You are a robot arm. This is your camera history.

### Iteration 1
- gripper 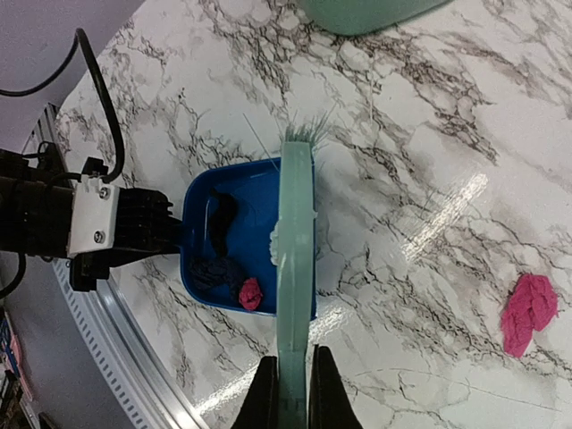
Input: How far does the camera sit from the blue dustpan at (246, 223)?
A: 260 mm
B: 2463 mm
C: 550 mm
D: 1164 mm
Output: A
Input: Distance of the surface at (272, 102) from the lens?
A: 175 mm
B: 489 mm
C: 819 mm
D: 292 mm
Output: D
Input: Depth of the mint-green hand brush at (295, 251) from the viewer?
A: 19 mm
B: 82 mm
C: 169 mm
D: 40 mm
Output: B
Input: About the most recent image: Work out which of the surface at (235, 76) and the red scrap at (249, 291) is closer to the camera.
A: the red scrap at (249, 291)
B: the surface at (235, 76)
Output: A

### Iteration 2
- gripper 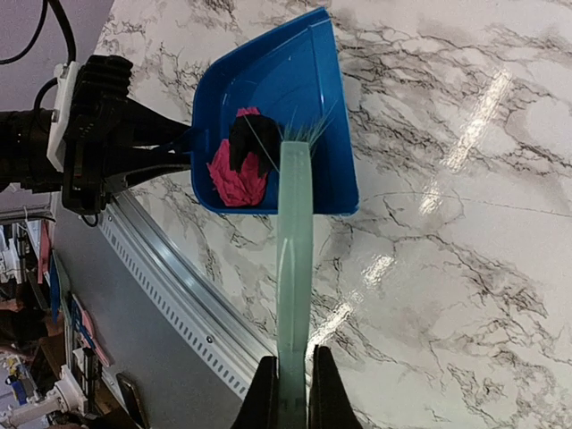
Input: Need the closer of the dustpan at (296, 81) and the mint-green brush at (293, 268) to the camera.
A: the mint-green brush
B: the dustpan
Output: A

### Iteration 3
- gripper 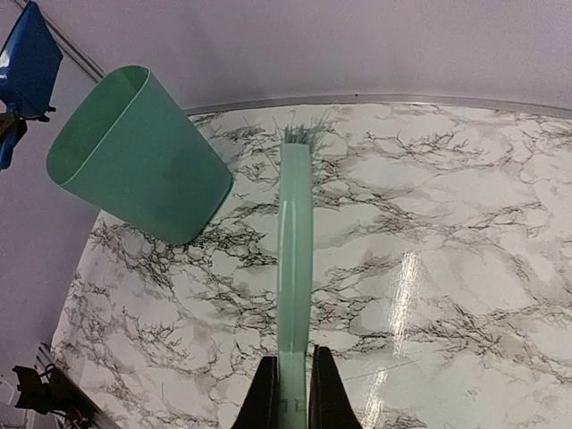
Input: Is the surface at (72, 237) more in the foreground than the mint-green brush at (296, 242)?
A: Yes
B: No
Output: B
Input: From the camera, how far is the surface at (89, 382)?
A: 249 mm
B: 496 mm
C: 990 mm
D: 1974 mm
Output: B

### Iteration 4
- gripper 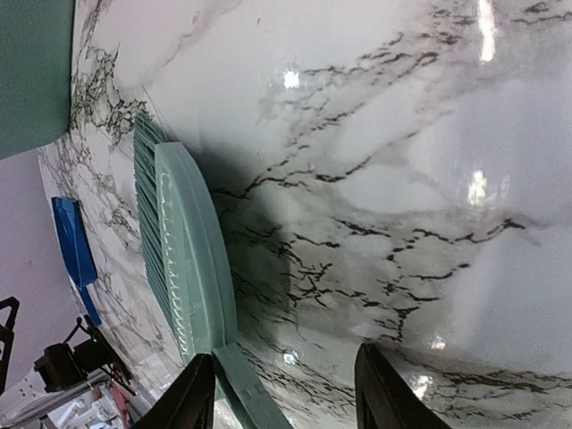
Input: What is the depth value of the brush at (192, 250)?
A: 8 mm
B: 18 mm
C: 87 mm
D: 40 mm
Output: C
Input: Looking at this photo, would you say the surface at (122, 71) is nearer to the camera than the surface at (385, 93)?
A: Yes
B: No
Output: B
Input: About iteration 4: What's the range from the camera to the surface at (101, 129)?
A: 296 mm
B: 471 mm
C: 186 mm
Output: C
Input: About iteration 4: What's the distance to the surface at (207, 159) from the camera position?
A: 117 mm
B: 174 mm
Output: A
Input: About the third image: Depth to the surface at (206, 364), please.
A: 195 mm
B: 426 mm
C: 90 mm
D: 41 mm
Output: B
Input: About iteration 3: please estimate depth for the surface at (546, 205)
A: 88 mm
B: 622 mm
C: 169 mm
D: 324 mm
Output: D
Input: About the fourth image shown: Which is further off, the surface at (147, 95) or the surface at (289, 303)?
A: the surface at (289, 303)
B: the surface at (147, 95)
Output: B
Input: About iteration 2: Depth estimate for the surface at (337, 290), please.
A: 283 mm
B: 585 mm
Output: A
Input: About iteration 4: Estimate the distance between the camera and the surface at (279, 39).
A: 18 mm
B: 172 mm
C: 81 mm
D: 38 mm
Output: C
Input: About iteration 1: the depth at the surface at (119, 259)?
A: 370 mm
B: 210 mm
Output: B
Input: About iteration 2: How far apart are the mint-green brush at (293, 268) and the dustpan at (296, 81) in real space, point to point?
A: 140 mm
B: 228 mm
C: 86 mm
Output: A
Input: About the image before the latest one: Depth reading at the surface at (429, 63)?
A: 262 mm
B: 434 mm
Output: B
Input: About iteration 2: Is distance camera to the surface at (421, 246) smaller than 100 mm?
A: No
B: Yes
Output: A
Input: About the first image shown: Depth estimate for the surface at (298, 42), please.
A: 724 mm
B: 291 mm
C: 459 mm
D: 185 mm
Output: B
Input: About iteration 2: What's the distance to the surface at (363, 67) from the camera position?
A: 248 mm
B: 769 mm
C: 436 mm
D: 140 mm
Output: A
